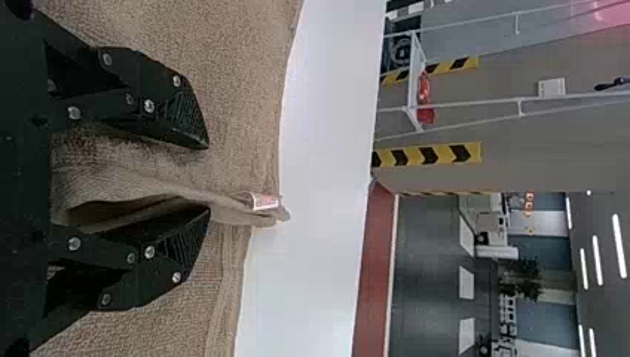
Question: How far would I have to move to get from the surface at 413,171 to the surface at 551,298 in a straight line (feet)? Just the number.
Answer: 38.8

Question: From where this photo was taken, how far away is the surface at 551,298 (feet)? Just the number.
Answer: 35.2

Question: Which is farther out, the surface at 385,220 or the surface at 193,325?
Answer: surface at 385,220

